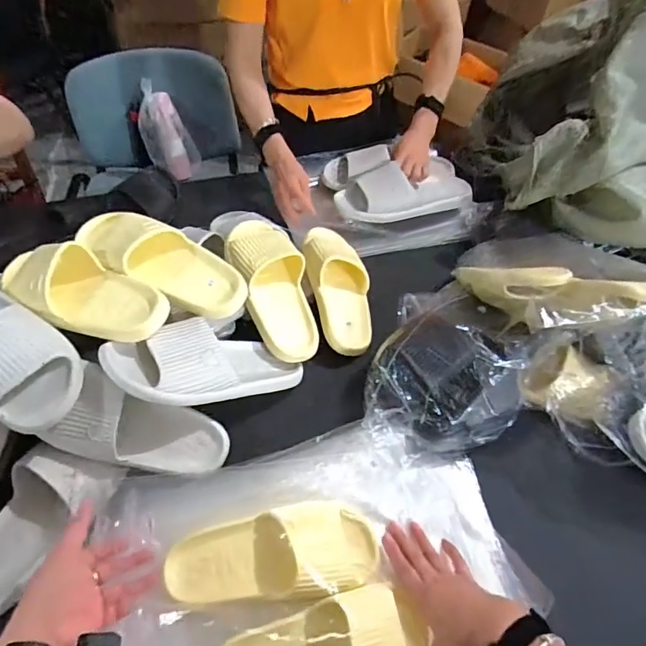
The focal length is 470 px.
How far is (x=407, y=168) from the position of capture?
0.95 meters

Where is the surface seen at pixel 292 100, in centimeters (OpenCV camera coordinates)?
(-6.3, -46.0, 97.4)

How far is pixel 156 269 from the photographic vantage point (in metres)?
0.66

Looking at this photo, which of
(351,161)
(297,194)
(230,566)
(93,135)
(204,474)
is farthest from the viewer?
(93,135)

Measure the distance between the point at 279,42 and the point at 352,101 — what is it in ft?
0.65

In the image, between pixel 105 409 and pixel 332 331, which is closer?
pixel 105 409

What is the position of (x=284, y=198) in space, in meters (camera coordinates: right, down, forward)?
(-0.072, -0.236, 0.892)

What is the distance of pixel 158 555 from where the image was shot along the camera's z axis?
524mm

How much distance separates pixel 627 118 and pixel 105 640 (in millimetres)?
1010

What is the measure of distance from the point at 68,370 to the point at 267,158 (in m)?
0.52

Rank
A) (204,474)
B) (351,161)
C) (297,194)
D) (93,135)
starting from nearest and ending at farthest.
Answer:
(204,474) < (297,194) < (351,161) < (93,135)

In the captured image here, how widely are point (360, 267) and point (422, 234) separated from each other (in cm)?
20.8

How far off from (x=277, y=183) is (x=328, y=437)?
495 mm

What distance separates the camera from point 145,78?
1430 mm

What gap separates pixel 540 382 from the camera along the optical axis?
71.1cm

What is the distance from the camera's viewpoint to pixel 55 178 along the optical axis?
2.21 m

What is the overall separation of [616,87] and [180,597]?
3.160ft

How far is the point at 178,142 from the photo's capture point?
143.1 centimetres

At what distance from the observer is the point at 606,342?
71.4cm

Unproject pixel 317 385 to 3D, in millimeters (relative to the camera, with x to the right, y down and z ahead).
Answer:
(-9, 97, 733)

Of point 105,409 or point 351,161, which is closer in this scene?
point 105,409

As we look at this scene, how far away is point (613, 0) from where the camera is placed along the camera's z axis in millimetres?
909

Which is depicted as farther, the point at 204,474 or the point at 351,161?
the point at 351,161
